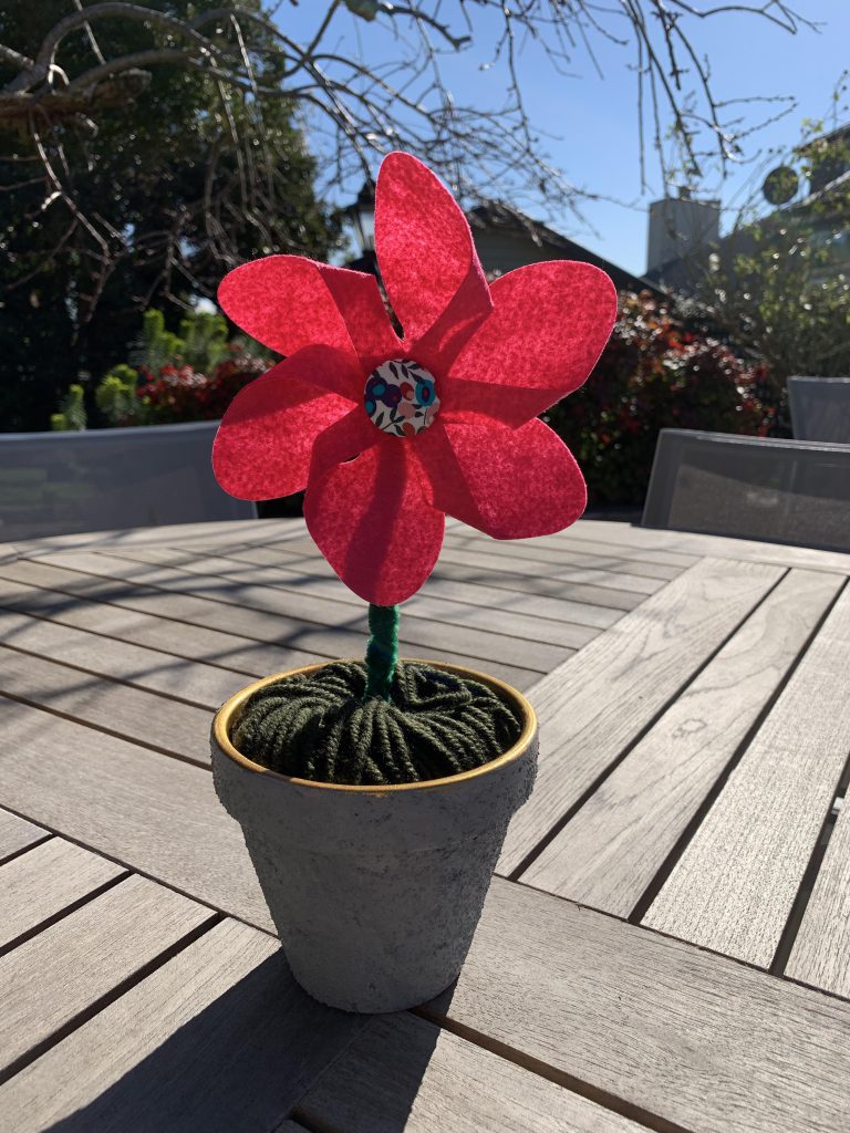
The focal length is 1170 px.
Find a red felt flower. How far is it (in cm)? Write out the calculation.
Position in the image: (411, 391)
Edge pixels: (304, 517), (550, 262)
Size in pixels = √((550 − 304)² + (517 − 262)²) = 354 px
True size ≈ 11.6 cm
Distance from the camera = focal length × true size / size in pixels = 1170 × 11.6 / 354 = 38.3 cm
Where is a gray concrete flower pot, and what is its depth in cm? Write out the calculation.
Position in the image: (375, 862)
Edge pixels: (256, 869), (498, 855)
Size in pixels = √((498 − 256)² + (869 − 855)²) = 242 px
True size ≈ 8.0 cm
Distance from the camera = focal length × true size / size in pixels = 1170 × 8.0 / 242 = 38.7 cm
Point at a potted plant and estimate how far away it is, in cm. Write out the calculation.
Position in the image: (382, 492)
Edge pixels: (355, 1009), (429, 174)
Size in pixels = √((429 − 355)² + (1009 − 174)²) = 838 px
True size ≈ 27.8 cm
Distance from the camera = focal length × true size / size in pixels = 1170 × 27.8 / 838 = 38.8 cm
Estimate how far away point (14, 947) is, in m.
0.433
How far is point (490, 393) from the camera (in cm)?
38.0
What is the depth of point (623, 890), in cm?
46.1
